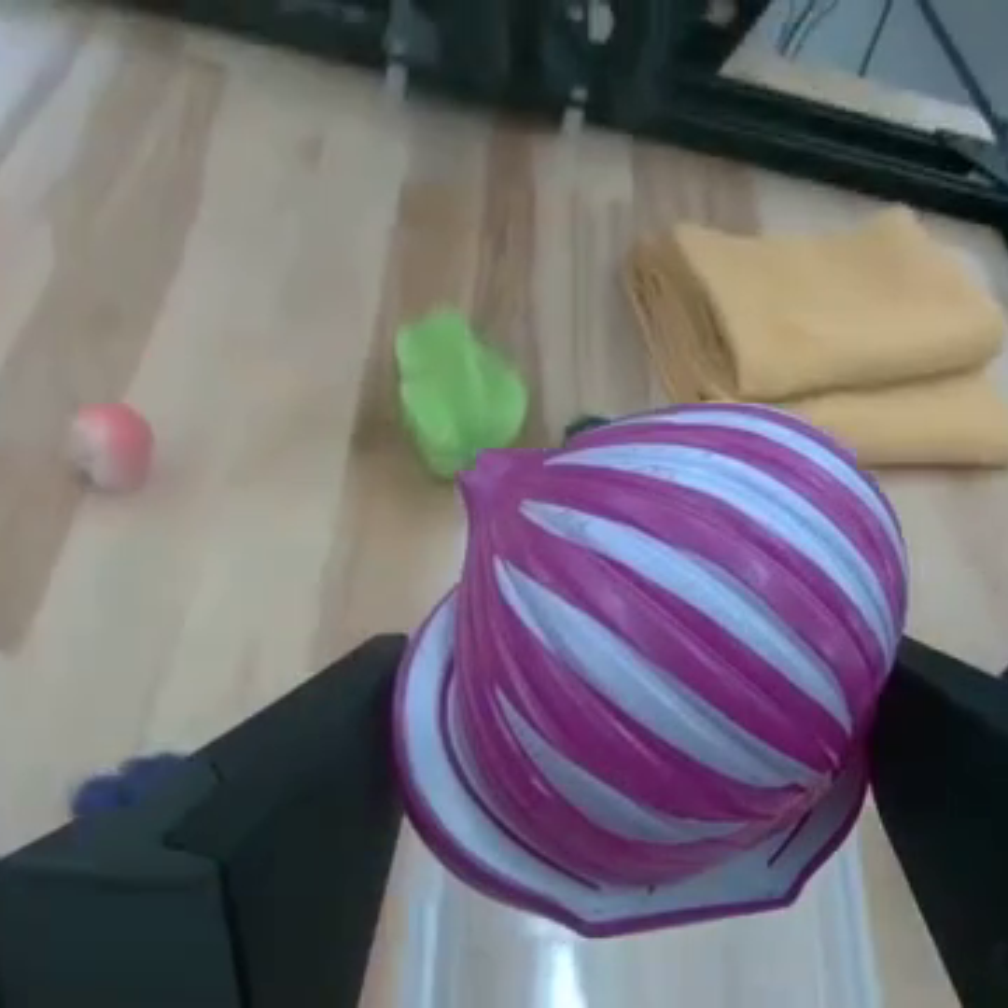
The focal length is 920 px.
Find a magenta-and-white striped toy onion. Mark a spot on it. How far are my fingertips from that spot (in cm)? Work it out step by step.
Where the fingertips would meet: at (634, 666), depth ≈ 10.9 cm
Magenta-and-white striped toy onion: at (670, 659), depth ≈ 7.7 cm
Forward = object depth - fingertip depth = 7.7 - 10.9 = -3.2 cm
Right of the fingertips ≈ 0.0 cm
Down from the fingertips ≈ -0.6 cm
Straight-line distance = sqrt(forward^2 + right^2 + down^2) = sqrt((-3.2)^2 + 0.0^2 + (-0.6)^2) = 3.3 cm
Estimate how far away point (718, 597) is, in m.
0.08
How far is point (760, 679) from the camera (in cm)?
7.8
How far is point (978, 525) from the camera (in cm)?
43.5
